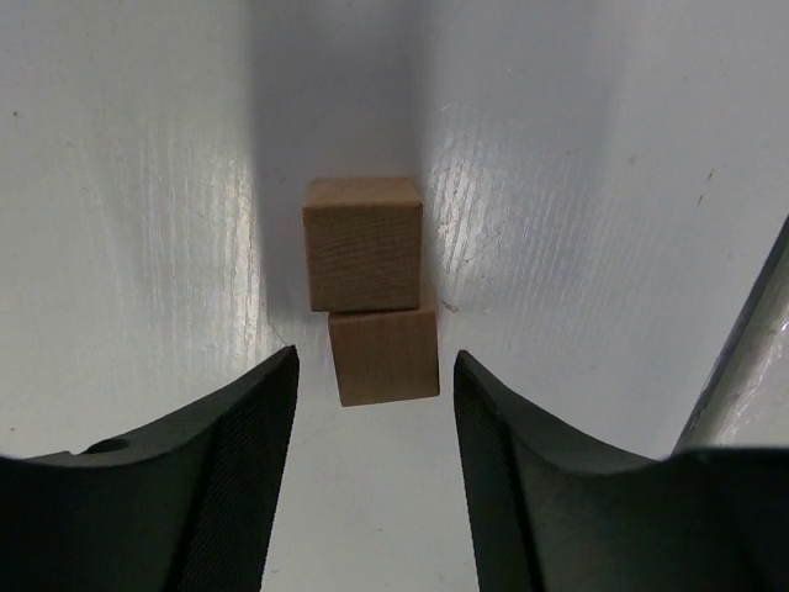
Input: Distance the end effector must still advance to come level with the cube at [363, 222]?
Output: 9 millimeters
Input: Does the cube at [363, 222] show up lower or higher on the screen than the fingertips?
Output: higher
